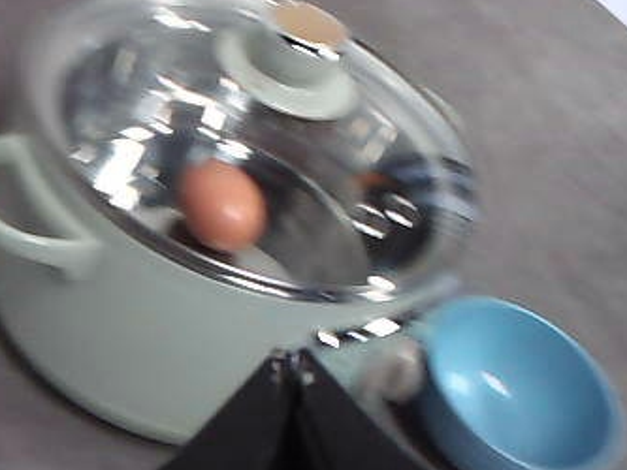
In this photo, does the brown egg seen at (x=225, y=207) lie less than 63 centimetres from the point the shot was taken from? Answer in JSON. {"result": true}
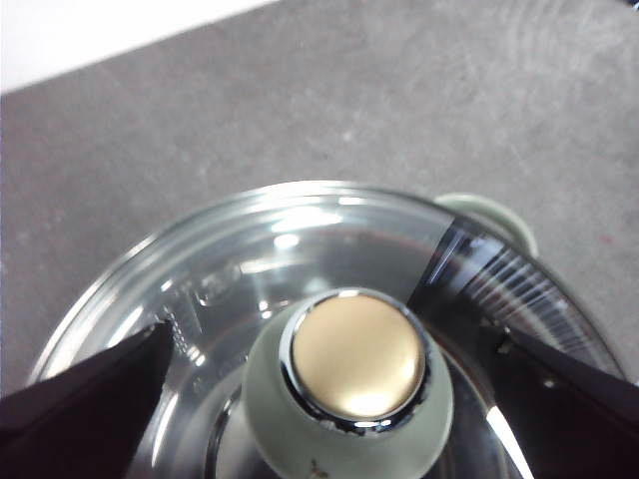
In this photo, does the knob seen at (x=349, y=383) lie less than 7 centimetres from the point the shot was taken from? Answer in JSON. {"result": false}
